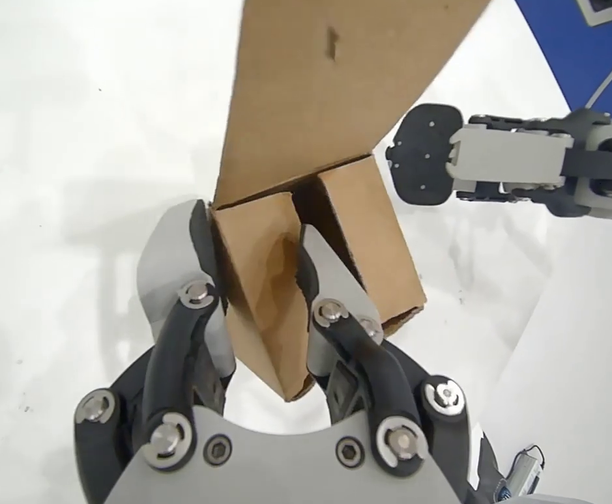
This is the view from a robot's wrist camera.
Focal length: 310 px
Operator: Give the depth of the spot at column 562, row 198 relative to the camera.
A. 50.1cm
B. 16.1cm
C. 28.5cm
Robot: B
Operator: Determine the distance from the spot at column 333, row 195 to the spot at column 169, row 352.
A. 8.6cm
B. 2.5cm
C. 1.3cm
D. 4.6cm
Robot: A
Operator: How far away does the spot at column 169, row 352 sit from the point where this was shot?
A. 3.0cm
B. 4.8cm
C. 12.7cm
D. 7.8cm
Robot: D
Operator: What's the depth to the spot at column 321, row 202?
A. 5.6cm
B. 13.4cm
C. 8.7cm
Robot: B
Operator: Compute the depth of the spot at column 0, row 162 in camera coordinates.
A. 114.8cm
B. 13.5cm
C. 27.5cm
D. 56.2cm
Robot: B
